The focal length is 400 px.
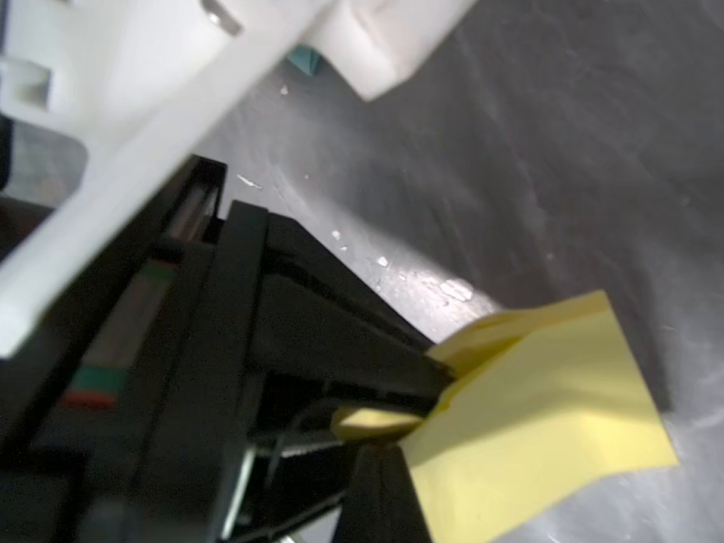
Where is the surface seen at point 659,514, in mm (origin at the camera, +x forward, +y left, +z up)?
(144, -104, -79)

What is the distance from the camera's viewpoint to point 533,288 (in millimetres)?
148

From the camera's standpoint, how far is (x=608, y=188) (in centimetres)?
12.8

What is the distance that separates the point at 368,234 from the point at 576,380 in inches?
4.01

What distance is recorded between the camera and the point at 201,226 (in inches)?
4.05

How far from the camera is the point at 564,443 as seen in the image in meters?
0.113

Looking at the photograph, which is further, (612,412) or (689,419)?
(689,419)

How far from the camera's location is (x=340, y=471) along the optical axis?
0.110m

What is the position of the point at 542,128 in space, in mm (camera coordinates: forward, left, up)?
(134, -62, 46)

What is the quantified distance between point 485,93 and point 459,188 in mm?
33

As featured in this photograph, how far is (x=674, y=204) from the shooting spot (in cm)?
12.0

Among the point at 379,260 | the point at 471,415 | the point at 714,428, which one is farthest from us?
the point at 379,260

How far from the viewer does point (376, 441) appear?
0.108 meters

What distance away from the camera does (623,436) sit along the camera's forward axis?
11.1 centimetres

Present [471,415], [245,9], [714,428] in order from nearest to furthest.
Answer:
[245,9]
[471,415]
[714,428]

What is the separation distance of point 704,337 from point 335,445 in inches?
4.59

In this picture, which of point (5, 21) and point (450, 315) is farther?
point (450, 315)

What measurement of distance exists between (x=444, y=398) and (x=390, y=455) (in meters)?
0.021

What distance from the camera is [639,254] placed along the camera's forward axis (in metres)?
0.128

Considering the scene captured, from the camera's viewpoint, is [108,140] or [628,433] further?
[628,433]

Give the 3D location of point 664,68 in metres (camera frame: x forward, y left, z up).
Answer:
(0.113, -0.089, 0.056)

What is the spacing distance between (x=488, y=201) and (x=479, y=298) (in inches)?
1.42

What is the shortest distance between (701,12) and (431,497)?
0.485 ft
